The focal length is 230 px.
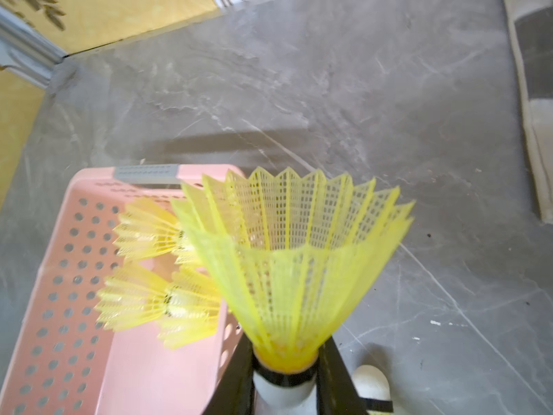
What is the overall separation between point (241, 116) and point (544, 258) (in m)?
0.296

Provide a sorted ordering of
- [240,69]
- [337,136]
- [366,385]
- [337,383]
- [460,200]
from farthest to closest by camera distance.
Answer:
[240,69], [337,136], [460,200], [366,385], [337,383]

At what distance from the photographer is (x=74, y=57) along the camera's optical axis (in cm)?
51.3

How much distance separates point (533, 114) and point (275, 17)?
0.967ft

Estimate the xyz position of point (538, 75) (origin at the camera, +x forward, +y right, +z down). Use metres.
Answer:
(0.173, 0.199, -0.093)

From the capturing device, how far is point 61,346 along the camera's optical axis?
0.238 meters

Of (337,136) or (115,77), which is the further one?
(115,77)

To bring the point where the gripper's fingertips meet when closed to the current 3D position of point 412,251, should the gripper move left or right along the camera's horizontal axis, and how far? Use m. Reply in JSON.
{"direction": "right", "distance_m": 0.105}

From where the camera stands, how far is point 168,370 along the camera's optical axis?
0.242 m

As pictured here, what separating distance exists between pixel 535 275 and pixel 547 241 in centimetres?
2.4

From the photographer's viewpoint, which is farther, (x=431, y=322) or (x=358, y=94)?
(x=358, y=94)

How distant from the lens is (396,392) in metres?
0.166

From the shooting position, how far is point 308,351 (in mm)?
65

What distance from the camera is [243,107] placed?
0.291 metres

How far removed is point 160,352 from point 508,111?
385 mm

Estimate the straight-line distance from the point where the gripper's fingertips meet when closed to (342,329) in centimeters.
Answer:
11.5

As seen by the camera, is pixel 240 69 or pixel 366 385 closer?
pixel 366 385

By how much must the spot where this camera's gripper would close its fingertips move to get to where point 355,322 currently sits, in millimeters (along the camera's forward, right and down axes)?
(92, 61, 35)

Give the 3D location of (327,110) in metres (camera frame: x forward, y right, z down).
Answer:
(0.245, 0.054, -0.095)

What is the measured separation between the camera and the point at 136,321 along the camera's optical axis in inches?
9.01

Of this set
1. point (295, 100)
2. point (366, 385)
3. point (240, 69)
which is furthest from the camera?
point (240, 69)

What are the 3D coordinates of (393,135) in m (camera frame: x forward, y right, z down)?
(0.212, 0.108, -0.061)

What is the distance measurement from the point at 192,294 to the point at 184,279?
0.59 inches

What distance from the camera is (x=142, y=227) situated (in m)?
0.243

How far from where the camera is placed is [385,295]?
7.21 inches

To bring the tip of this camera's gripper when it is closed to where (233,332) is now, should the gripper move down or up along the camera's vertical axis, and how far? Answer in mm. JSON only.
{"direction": "down", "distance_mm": 25}

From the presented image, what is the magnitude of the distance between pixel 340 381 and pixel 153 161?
34.4cm
